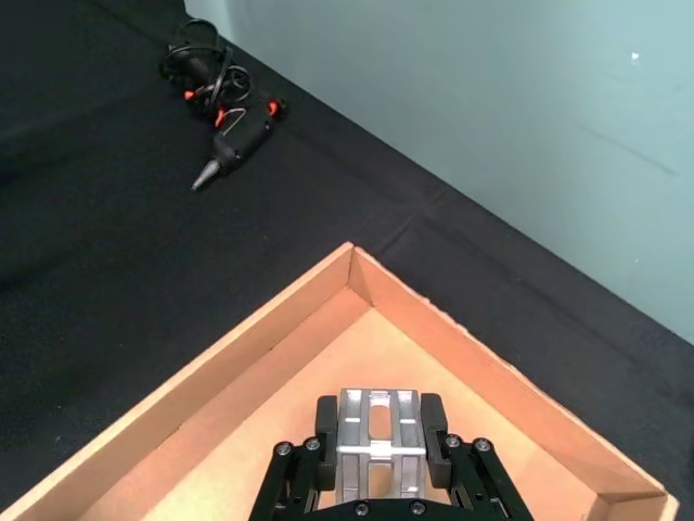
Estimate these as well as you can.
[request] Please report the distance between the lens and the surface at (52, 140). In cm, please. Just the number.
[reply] 33.3
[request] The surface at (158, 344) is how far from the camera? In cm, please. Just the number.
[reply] 24.6
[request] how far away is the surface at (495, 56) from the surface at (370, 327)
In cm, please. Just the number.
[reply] 44.3
